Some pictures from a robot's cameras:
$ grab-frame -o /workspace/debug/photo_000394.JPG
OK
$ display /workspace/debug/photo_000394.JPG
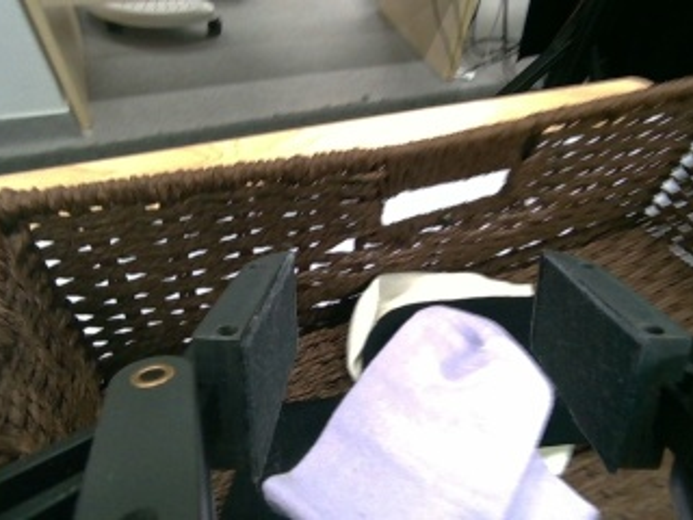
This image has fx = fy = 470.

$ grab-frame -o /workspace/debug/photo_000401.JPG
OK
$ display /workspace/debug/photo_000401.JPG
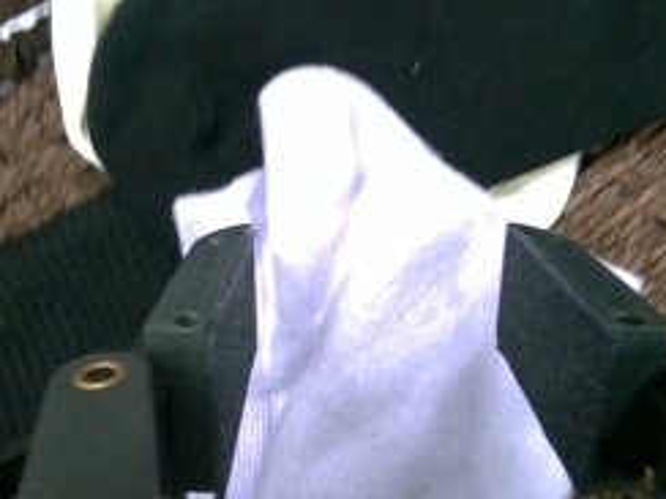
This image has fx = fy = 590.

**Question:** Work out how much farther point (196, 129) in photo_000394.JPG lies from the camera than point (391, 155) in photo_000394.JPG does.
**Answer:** roughly 117.7 cm

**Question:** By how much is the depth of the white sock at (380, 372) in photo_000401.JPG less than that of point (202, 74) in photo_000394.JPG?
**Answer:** 145.8 cm

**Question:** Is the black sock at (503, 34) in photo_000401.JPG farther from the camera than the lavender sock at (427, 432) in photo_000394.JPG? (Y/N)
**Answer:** N

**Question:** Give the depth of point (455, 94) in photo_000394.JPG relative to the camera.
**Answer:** roughly 160.1 cm

